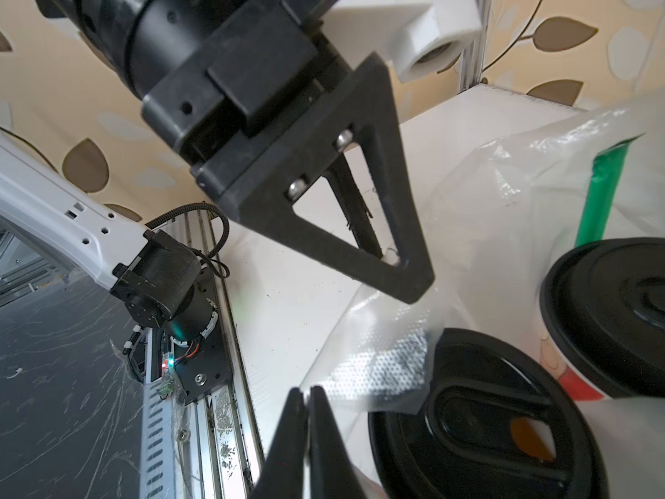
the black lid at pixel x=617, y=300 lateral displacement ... Right: 14.0cm.
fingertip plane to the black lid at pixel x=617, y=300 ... 4.0cm.
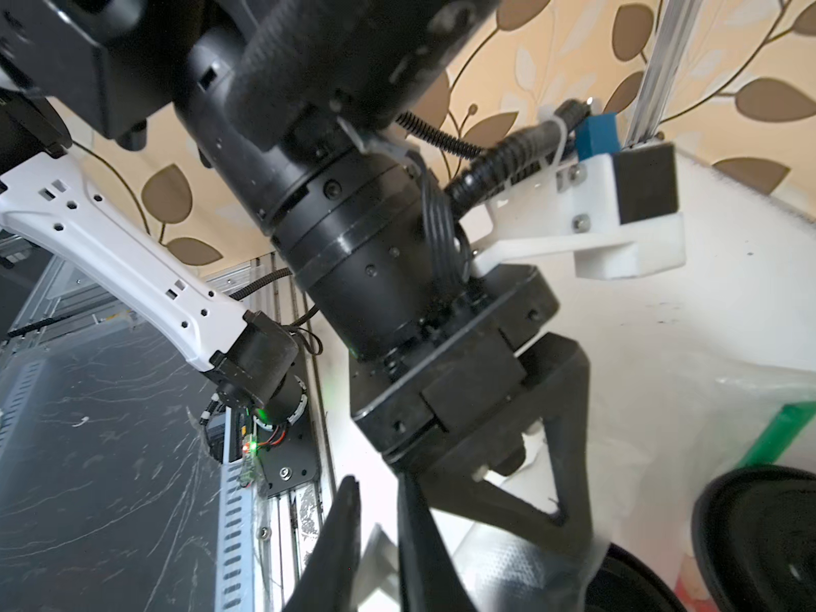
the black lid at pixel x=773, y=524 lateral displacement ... Right: 18.0cm.
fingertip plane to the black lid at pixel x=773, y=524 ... 3.5cm.
